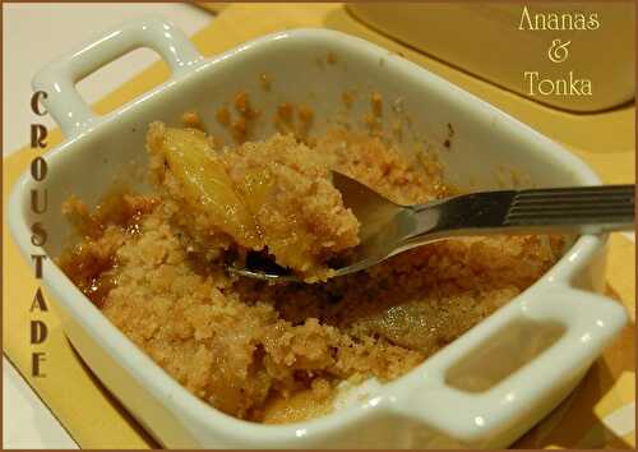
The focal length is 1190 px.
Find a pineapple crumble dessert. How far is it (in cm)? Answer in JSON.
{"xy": [299, 233], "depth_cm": 24.4}
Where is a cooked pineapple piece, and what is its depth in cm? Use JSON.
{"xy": [204, 181], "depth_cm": 24.8}
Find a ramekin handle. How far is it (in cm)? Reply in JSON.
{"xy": [525, 381], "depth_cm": 20.1}
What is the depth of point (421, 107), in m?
0.271
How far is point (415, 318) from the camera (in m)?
0.252
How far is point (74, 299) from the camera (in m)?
0.226
